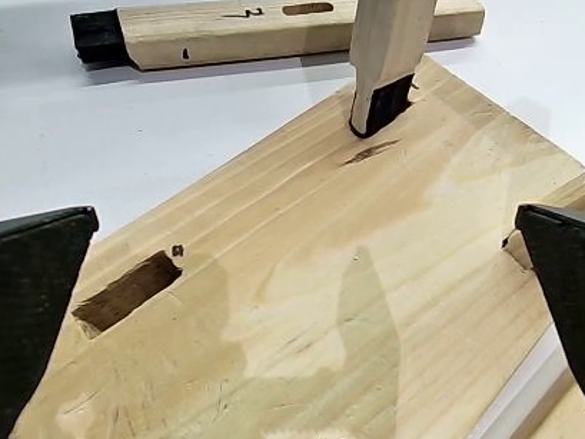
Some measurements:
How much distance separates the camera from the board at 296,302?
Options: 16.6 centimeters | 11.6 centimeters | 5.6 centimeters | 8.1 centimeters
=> 16.6 centimeters
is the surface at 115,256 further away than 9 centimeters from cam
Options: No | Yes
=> Yes
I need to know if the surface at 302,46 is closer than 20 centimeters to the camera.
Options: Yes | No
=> No
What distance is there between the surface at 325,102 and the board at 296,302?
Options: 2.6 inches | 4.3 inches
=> 4.3 inches
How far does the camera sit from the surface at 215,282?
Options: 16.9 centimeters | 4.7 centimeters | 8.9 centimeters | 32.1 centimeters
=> 16.9 centimeters
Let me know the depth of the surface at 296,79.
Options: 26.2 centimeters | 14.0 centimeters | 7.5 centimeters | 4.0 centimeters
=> 26.2 centimeters
